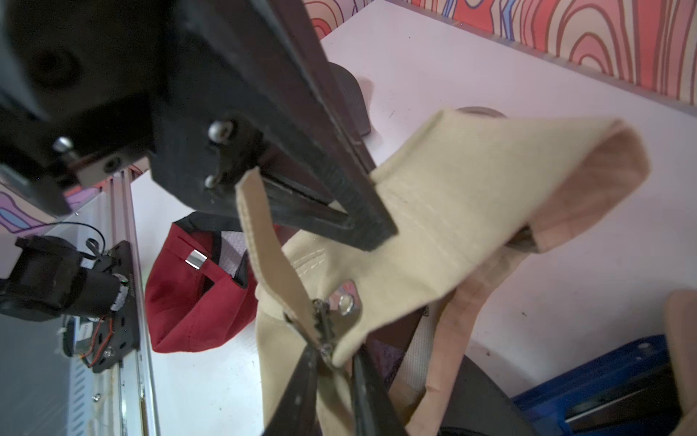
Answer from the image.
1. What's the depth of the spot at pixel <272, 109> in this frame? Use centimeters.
Depth: 6.5 cm.
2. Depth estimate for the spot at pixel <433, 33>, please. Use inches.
It's 18.7 in away.
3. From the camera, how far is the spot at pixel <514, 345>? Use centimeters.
Somewhere near 23.7 cm.
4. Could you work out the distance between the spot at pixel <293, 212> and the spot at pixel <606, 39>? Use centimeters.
I'd say 50.6 cm.
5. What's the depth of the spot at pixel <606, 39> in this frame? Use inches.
I'd say 13.1 in.
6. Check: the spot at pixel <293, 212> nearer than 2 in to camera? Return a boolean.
False
